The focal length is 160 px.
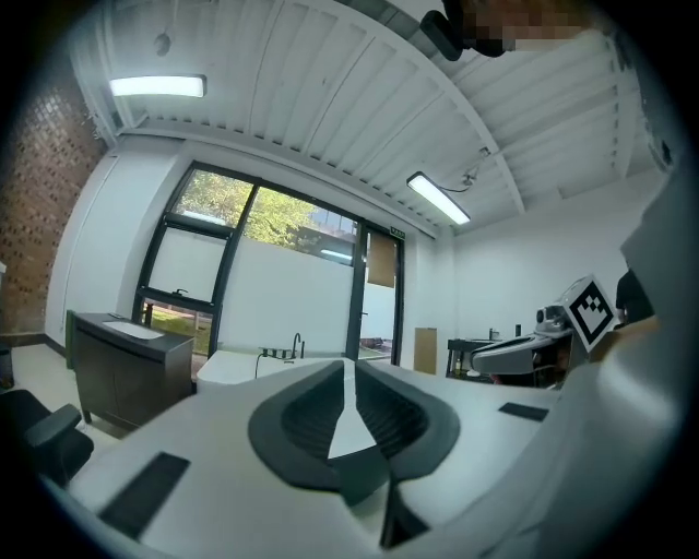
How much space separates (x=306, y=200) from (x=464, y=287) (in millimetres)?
4309

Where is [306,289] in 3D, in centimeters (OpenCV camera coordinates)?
(-81.7, 23.7, 283.8)

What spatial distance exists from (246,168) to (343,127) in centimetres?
182.6

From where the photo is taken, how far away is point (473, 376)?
2.618 m

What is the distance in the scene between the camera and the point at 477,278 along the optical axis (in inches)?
141.91

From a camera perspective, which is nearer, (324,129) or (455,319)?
(324,129)

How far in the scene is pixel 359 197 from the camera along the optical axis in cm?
321.9

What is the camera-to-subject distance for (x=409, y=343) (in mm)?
3595

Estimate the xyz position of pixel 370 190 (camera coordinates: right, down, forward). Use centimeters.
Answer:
(37.3, -180.8, 324.5)

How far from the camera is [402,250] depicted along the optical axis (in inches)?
168.57

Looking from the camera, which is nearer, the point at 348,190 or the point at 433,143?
the point at 433,143

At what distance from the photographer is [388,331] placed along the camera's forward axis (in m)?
3.655

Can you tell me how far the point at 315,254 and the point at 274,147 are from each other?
2057mm

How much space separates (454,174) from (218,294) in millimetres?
4593

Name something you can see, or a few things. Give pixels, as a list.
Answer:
- vanity (118, 363)

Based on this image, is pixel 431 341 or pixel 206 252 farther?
pixel 431 341

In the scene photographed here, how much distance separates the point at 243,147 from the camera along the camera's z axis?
2016mm

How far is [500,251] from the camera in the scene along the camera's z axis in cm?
323.6
